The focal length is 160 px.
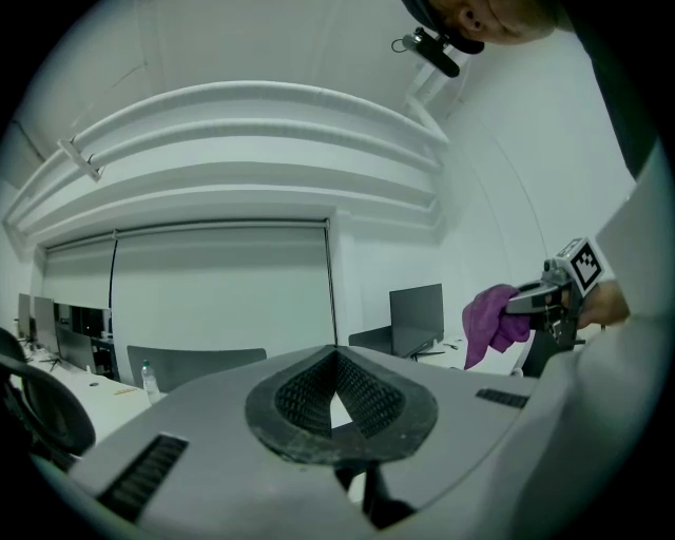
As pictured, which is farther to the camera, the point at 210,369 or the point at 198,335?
the point at 198,335

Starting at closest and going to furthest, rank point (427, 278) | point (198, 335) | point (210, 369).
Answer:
point (210, 369), point (198, 335), point (427, 278)

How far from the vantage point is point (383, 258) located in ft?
3.564

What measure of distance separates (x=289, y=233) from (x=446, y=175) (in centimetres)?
155.0

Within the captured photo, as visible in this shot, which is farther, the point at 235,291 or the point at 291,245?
the point at 291,245

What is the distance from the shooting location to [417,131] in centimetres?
65.3

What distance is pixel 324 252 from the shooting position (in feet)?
3.770

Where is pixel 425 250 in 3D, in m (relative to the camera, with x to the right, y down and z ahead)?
(0.768, -0.154, 1.262)

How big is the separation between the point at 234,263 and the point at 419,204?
1632 millimetres

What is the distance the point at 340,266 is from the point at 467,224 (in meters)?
1.170

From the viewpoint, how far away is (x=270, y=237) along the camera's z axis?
103.9 centimetres

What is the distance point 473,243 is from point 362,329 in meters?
1.165

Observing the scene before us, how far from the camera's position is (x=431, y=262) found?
1.266 meters

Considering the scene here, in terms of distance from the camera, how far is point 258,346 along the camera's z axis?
2.889 feet

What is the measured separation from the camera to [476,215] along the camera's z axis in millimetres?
1043

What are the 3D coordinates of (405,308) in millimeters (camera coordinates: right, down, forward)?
(352, 206, 761)

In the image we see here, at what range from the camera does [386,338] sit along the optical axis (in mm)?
876

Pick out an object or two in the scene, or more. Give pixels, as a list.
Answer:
- cloth [495,324]
